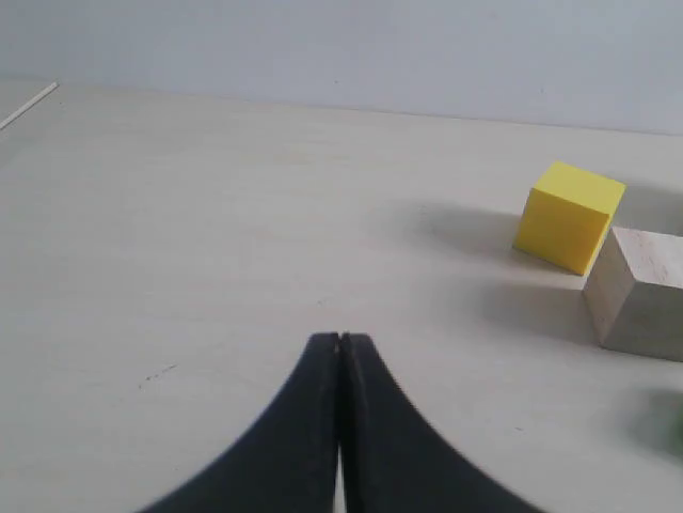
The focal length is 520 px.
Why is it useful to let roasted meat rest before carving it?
Resting helps the meat hold on to its juices when it is cut.
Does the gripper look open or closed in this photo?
The gripper looks closed, with its two dark fingers nearly touching.
Is the surface at x=458, y=16 further away from the camera than the surface at x=62, y=200? (yes/no)
yes
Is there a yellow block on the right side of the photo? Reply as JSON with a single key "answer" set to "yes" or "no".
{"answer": "yes"}
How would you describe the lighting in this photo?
The lighting is soft and fairly even, with blurry shadows on the tabletop.
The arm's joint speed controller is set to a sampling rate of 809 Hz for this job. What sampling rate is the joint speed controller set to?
The sampling rate is set to 809 Hz.
